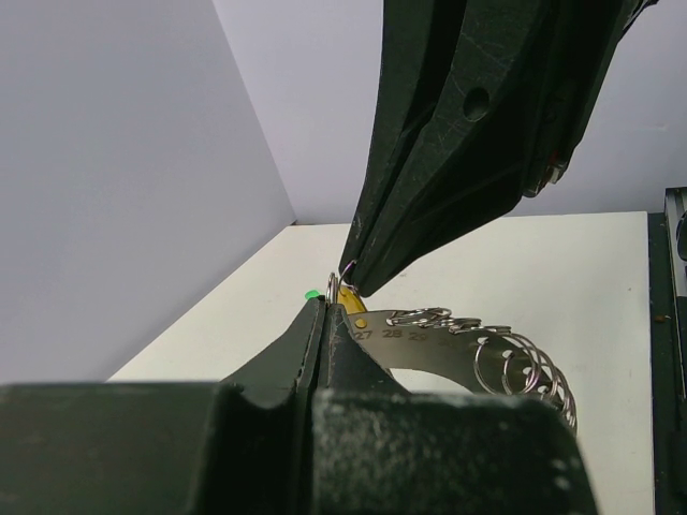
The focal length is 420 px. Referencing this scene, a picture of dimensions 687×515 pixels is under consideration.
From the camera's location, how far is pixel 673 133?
58.8cm

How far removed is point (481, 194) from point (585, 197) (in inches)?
24.72

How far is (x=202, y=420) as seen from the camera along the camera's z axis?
3.3 cm

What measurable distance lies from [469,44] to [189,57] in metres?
0.806

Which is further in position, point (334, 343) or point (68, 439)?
point (334, 343)

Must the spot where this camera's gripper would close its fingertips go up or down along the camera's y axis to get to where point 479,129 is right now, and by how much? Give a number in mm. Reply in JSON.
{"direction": "up", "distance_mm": 58}

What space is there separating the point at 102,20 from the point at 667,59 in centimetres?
81.5

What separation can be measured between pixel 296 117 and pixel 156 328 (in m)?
0.506

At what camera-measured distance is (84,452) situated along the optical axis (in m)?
0.031

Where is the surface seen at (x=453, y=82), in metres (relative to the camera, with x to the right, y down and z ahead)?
(0.034, -0.055, 0.129)

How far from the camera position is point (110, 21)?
0.661 m

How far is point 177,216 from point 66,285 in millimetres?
223

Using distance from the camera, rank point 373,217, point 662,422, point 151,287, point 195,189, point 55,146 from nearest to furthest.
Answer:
point 373,217 < point 662,422 < point 55,146 < point 151,287 < point 195,189

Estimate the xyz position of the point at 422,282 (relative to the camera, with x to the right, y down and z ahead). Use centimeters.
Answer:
(12.1, 3.1, 63.2)

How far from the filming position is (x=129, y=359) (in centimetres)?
70.8

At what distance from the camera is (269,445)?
0.160 feet

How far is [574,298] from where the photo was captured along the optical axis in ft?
1.654

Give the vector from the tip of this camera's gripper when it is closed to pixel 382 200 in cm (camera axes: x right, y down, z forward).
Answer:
(2.0, -4.0, 0.5)

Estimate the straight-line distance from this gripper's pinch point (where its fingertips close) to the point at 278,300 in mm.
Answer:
580

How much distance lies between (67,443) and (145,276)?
0.768 m

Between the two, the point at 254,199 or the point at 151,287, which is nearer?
the point at 151,287

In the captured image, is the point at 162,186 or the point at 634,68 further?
the point at 162,186

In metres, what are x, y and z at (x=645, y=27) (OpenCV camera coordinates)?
(0.394, -0.304, 0.541)

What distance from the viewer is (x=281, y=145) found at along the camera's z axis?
0.952 metres

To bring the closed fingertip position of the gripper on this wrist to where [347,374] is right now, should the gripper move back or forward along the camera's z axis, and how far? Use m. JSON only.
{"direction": "back", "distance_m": 0.066}

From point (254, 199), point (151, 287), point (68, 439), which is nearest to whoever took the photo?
point (68, 439)

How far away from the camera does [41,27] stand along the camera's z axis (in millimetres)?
583
